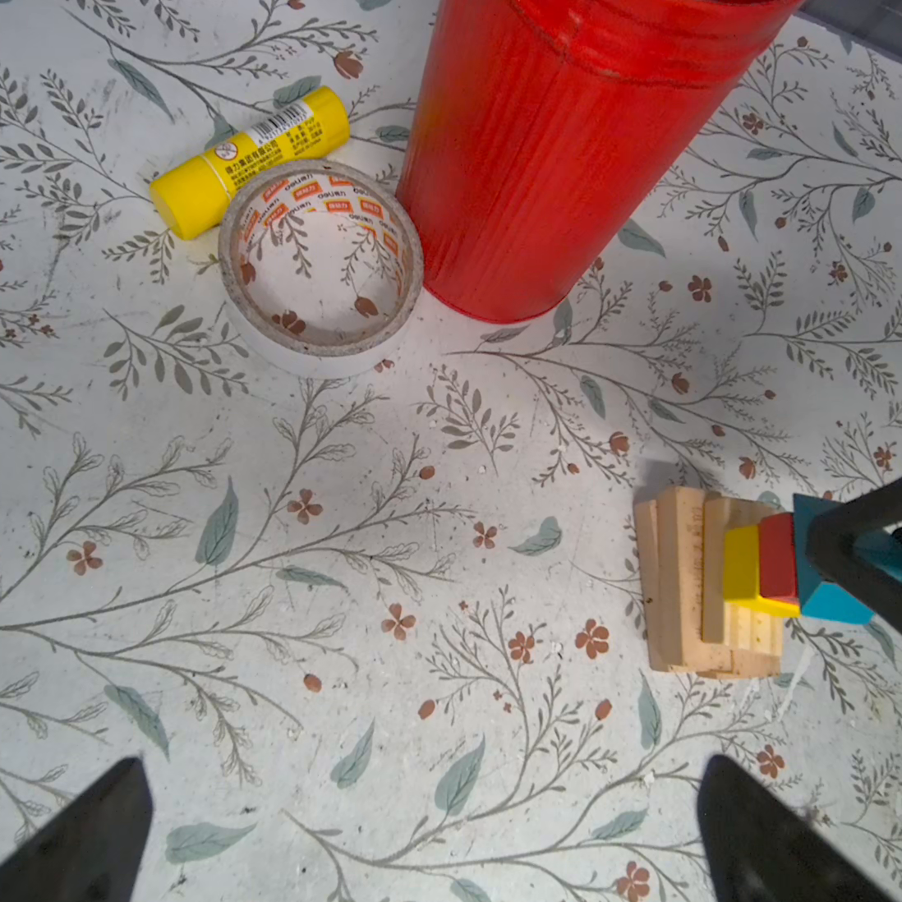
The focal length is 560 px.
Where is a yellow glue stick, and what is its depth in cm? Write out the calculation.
Location: (299, 132)
Endpoints: (161, 216), (344, 107)
Size in pixels = √((344 − 161)² + (216 − 107)²) = 213 px
Real size ≈ 10.0 cm
Distance from the camera = focal length × real size / size in pixels = 560 × 10.0 / 213 = 26.3 cm
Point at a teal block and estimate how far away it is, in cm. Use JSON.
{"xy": [825, 598], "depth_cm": 19.5}
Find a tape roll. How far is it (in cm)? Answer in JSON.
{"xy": [320, 249], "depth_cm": 27.4}
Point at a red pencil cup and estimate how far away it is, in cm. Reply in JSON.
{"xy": [578, 77], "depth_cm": 16.3}
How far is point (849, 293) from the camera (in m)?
0.350
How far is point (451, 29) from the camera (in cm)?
18.5
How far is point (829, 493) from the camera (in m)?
0.313
